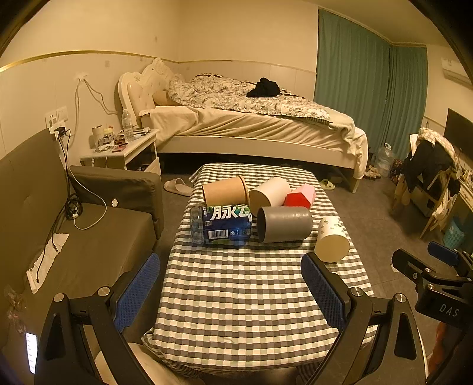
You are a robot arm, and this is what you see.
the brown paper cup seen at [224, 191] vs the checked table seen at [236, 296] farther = brown paper cup
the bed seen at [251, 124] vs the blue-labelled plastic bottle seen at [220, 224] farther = bed
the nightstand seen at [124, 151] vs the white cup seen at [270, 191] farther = nightstand
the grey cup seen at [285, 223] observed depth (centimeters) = 31.7
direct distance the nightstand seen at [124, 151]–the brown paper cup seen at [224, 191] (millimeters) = 786
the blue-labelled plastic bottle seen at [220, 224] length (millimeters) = 109
